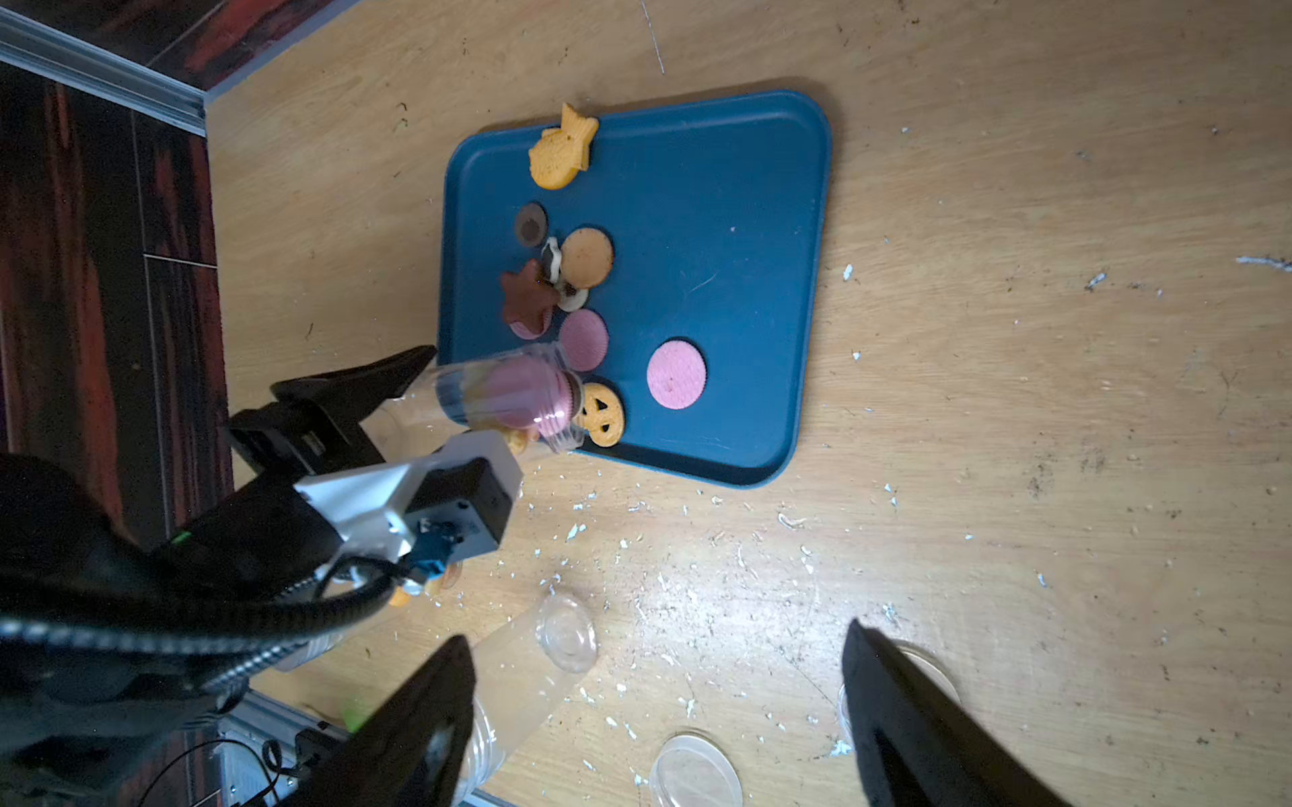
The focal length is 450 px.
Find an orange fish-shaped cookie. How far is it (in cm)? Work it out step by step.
Location: (558, 155)
Endpoints: (539, 186), (588, 118)
Span in the image = sqrt((588 - 539)**2 + (186 - 118)**2) = 84 px
True span ~ 5.6 cm
Depth = focal length * true span / span in the image = 450 * 5.6 / 84 = 30.0 cm
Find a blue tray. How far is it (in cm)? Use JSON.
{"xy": [702, 189], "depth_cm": 29.2}
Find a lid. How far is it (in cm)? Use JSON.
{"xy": [693, 775], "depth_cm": 31.8}
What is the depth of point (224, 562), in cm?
17.9
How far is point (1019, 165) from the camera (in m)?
0.22
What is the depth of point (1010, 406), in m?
0.23
